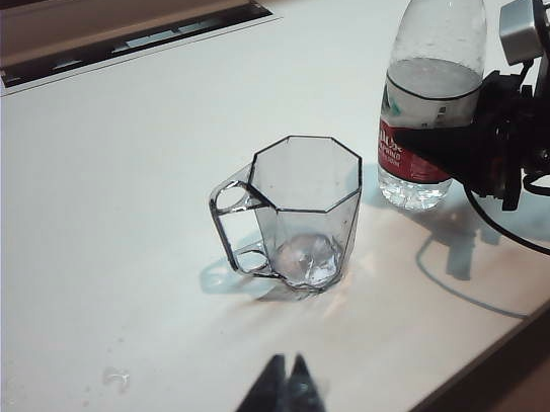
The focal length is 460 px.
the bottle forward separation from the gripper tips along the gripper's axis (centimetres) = 25.9
